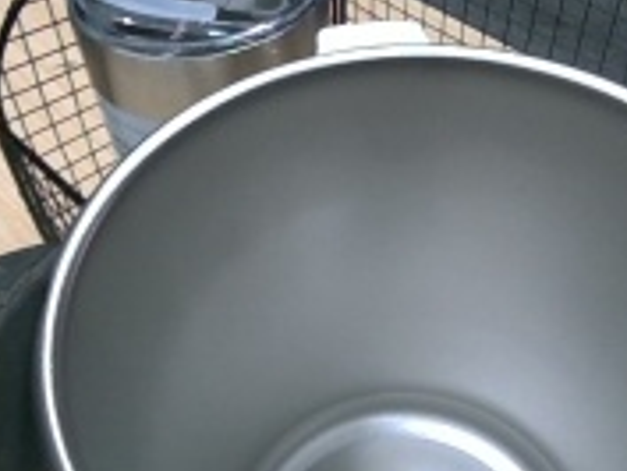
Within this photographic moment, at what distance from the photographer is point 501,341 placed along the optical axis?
0.118 m

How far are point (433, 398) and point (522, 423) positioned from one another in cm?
1.5

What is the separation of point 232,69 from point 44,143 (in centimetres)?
26.5

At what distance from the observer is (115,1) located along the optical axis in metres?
0.246

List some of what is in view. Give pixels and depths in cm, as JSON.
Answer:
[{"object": "steel cup", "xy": [451, 370], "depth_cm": 12.4}]

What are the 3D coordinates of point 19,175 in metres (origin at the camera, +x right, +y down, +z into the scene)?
(-0.130, -0.027, 0.348)

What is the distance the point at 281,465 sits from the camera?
121mm

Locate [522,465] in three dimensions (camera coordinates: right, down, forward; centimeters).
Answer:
(3.3, 3.6, 11.8)

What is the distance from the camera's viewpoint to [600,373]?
4.20 inches

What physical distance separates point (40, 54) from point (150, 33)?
1.043ft

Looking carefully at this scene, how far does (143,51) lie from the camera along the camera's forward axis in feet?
0.774

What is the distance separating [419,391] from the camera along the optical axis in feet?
0.415

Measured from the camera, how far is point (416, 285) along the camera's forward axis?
0.392ft

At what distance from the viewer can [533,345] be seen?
0.115 m
